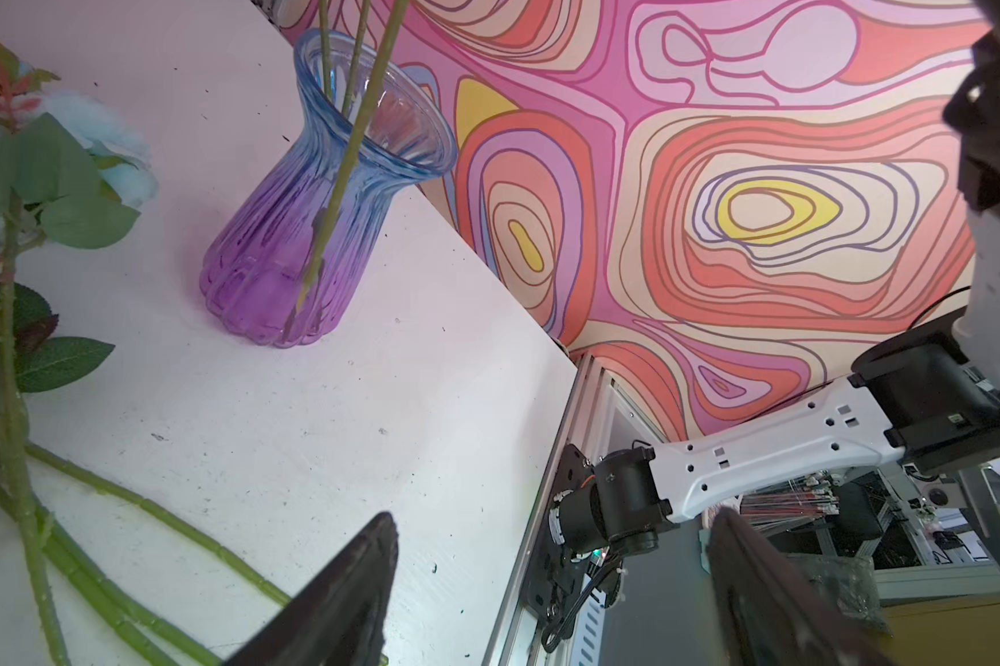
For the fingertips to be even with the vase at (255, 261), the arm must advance 20.7 cm.
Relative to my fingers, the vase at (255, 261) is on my left.
